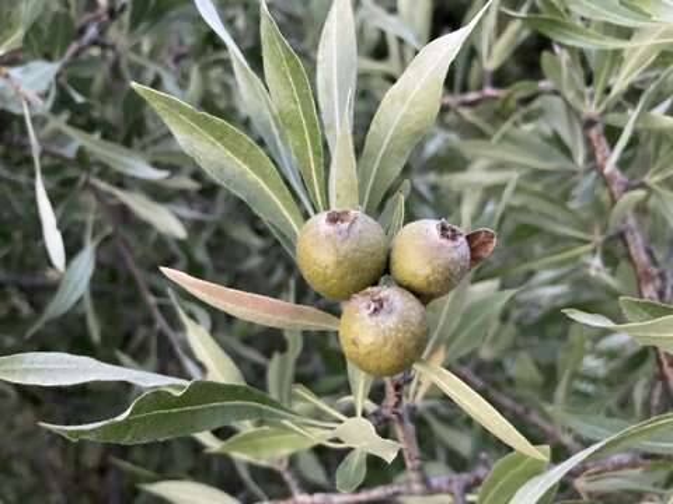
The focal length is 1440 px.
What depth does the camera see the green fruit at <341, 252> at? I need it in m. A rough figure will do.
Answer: It's 0.38m away.
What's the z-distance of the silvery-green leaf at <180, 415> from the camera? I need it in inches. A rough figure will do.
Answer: 15in.
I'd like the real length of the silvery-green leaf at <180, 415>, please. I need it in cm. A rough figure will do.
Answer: Around 7cm, longest side.
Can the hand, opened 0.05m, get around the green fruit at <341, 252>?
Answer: Yes.
